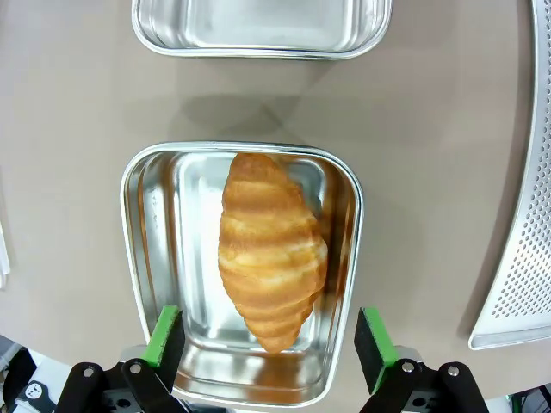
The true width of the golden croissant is 66 millimeters.
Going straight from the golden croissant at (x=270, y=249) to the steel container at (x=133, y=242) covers 80 millimeters.
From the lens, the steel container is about 166 millimeters away.
